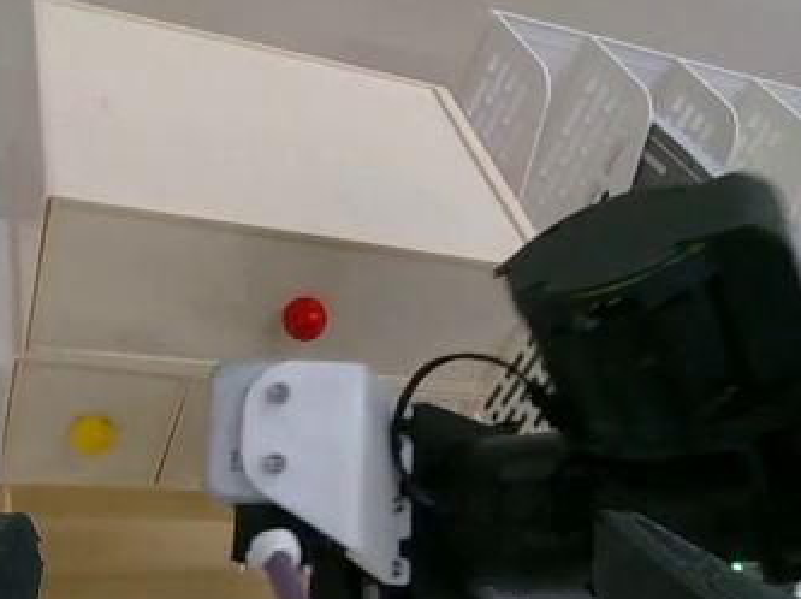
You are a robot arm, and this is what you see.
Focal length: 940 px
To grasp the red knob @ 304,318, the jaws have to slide left.
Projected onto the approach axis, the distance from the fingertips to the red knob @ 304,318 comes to 20.8 centimeters.
